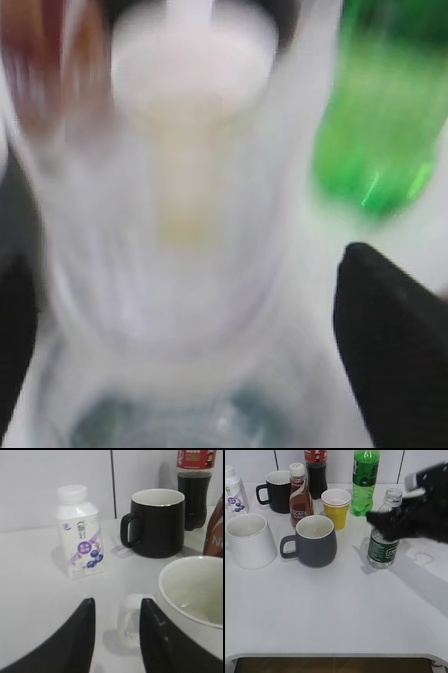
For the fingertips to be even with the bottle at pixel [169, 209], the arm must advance 18 cm.
